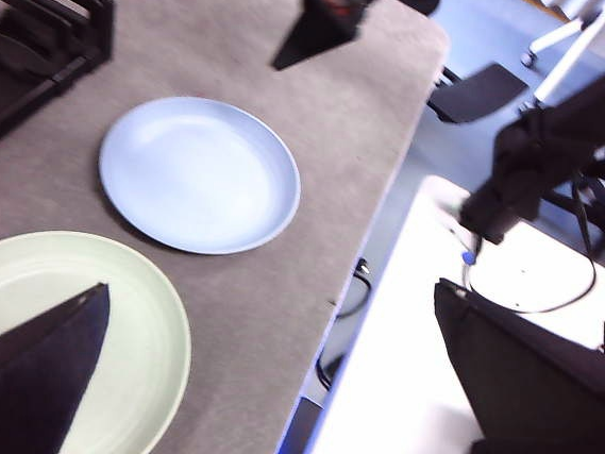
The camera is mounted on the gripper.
Q: If you pull the light blue plate at (197, 172) toward the centre of the photo, on which side of it are you, right or left?
A: right
Q: Should the camera swing right or left to carry the light blue plate at (197, 172) away from the centre of the view?
A: right
